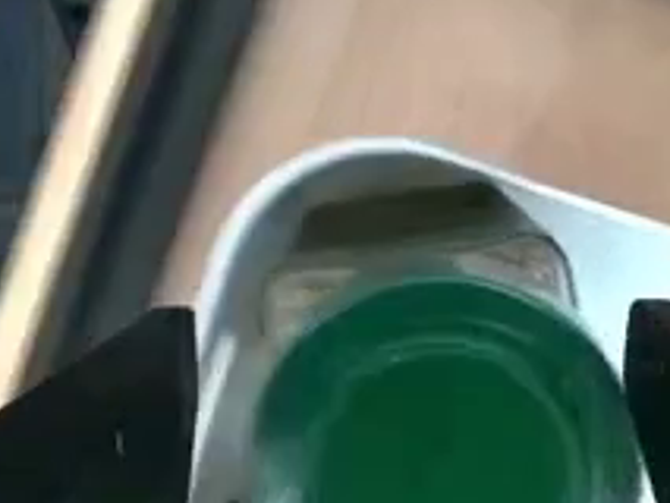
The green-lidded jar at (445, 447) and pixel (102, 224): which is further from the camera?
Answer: pixel (102, 224)
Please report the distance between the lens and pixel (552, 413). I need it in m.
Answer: 0.11
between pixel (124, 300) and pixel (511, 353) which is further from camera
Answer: pixel (124, 300)
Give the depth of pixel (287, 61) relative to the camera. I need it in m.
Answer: 0.22
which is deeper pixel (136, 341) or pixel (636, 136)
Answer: pixel (636, 136)
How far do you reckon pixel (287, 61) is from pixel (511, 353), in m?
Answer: 0.12
